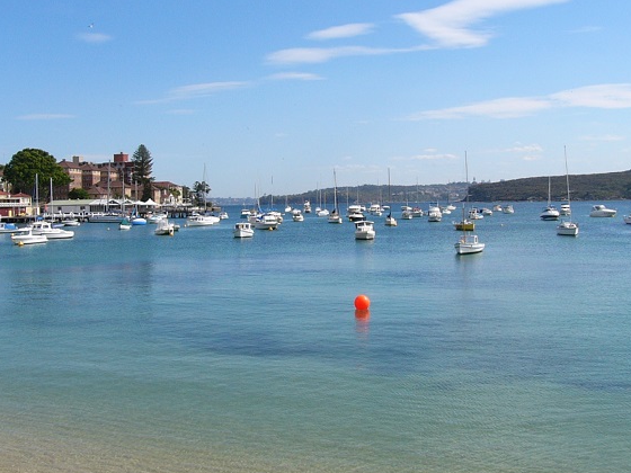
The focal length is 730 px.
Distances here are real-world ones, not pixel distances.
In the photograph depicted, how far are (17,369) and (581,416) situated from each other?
48.9 ft

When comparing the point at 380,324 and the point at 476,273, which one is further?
the point at 476,273

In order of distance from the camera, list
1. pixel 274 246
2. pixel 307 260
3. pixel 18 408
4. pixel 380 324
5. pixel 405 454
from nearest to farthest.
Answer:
pixel 405 454 < pixel 18 408 < pixel 380 324 < pixel 307 260 < pixel 274 246

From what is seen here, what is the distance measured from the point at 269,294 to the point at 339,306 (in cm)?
586

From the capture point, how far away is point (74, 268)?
5333 centimetres

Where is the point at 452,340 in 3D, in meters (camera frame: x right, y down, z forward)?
(4.51, 3.44, 24.41)

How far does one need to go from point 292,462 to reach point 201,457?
1700 millimetres

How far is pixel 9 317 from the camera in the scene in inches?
1216

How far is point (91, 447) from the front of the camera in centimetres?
1414

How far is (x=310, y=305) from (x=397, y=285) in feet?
30.1

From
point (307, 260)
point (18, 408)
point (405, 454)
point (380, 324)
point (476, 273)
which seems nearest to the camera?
point (405, 454)

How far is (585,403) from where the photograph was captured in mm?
16969

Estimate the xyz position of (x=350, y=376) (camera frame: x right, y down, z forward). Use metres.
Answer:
(0.94, 3.72, 19.54)

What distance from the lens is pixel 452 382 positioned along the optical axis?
745 inches

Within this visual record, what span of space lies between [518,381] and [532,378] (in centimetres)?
47

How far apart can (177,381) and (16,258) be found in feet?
163

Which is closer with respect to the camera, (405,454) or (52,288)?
(405,454)

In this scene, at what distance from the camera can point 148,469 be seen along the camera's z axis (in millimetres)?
13030

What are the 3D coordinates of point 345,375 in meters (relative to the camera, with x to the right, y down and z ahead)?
(0.79, 3.71, 19.66)

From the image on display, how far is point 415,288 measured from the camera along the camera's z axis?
129ft

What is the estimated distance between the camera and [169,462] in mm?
13360

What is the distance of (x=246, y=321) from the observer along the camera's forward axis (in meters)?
28.9

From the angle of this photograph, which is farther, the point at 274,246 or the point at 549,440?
the point at 274,246
